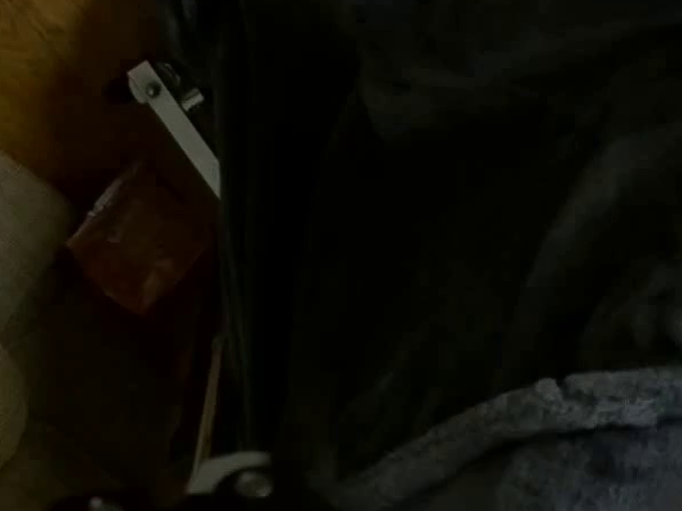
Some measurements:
distant one of the spot at pixel <458, 280>, the spot at pixel <35, 310> ... the spot at pixel <35, 310>
nearer of the spot at pixel <452, 286> and the spot at pixel <38, 120> ... the spot at pixel <452, 286>
nearest pick (the spot at pixel <105, 376>, the spot at pixel <384, 448>) ... the spot at pixel <384, 448>
sensor-to-spot at pixel <77, 81> distance ... 37.9 inches
3D dist the spot at pixel <384, 448> to the spot at pixel <458, 280> ... 3.1 inches
the spot at pixel <38, 120>–the spot at pixel <452, 286> distance ... 29.3 inches
